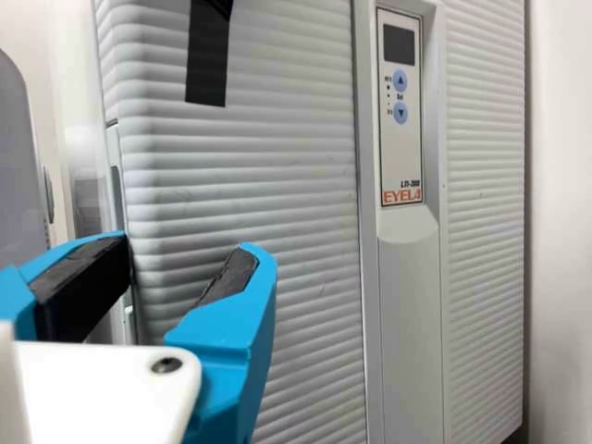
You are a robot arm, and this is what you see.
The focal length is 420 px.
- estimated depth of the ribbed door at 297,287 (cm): 12
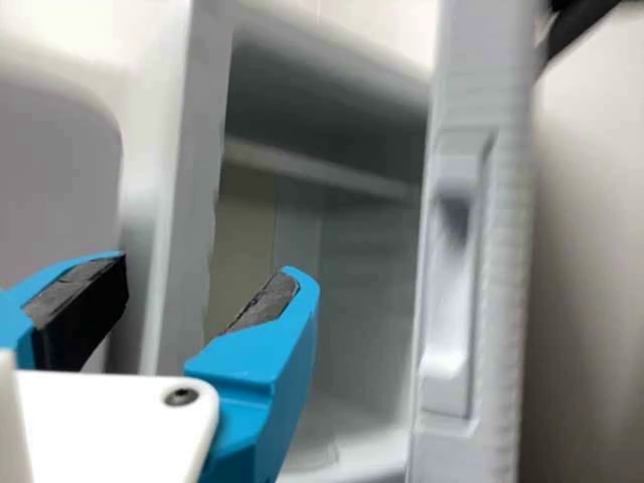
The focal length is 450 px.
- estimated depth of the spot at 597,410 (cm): 29
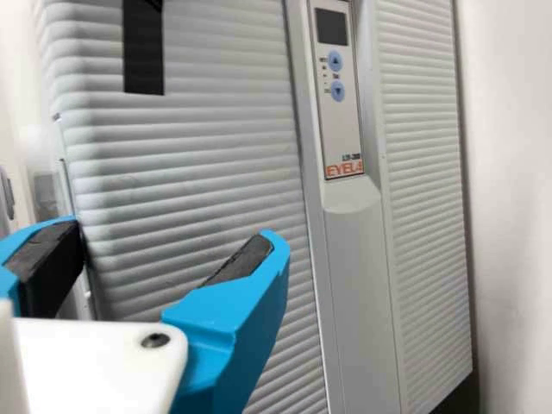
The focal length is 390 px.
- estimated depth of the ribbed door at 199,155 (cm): 10
